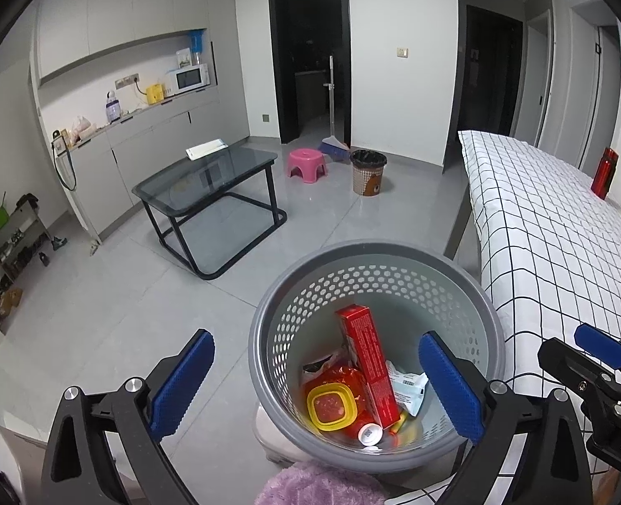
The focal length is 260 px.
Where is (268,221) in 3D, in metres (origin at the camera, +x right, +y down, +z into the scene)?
(-0.267, -0.201, 1.626)

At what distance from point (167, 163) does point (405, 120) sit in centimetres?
220.1

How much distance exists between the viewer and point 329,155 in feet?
7.212

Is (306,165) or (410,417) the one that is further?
(306,165)

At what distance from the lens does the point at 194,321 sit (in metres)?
1.109

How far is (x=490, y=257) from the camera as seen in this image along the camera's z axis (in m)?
0.305

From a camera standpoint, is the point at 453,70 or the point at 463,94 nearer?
the point at 453,70

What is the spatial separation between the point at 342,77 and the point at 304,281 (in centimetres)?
233.4

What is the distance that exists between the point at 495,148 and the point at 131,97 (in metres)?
2.655

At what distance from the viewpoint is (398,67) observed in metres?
1.649

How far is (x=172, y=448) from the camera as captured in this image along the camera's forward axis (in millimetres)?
670

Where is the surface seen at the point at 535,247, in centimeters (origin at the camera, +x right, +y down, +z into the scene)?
(32.6, -1.0, 26.5)

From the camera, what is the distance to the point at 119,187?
165.9cm

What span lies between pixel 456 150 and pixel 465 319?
3.055 metres

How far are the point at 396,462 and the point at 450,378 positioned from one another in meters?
0.129

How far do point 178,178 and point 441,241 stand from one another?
158.4cm

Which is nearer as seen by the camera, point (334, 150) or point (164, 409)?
point (164, 409)

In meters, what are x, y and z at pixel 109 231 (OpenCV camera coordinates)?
(-1.711, -0.195, 1.686)

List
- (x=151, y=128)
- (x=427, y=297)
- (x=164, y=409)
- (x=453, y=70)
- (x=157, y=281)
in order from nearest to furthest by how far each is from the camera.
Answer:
1. (x=164, y=409)
2. (x=427, y=297)
3. (x=157, y=281)
4. (x=453, y=70)
5. (x=151, y=128)

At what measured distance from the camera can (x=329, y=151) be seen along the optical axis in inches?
84.48

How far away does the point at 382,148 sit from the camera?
228.0 centimetres

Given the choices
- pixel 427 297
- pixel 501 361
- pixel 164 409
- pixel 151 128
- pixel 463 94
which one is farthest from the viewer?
pixel 463 94

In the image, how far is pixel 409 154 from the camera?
2188 mm
